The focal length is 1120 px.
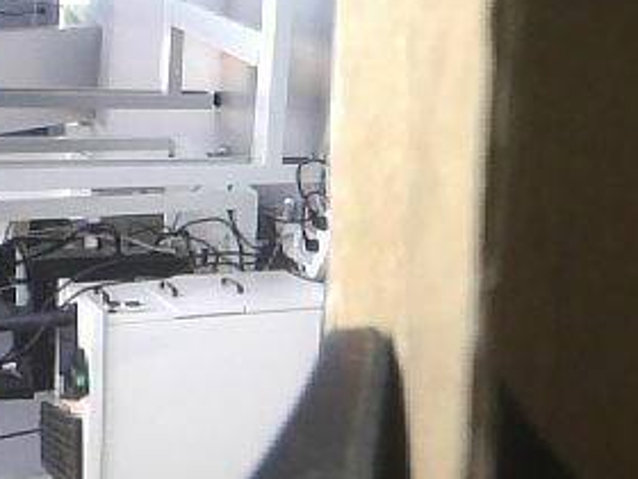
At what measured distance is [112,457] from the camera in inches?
95.33

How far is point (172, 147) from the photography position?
3.073 metres

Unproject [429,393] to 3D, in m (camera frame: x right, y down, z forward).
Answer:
(0.010, 0.014, 0.103)

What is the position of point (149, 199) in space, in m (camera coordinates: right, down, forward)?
(-0.389, -0.094, 2.633)

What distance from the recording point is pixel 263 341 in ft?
8.151

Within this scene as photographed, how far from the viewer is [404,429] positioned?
0.105m

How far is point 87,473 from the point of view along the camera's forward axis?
2417mm

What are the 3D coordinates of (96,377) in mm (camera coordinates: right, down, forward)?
(-447, 275, 2377)

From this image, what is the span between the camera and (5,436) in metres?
2.814

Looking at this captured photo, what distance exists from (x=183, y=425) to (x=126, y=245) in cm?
52.9

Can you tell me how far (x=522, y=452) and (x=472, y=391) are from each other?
1.0cm

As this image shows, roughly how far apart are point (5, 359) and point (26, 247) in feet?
0.979

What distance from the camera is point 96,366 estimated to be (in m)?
2.373

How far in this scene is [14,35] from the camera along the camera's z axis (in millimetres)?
3477

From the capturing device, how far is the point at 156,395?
2424 millimetres
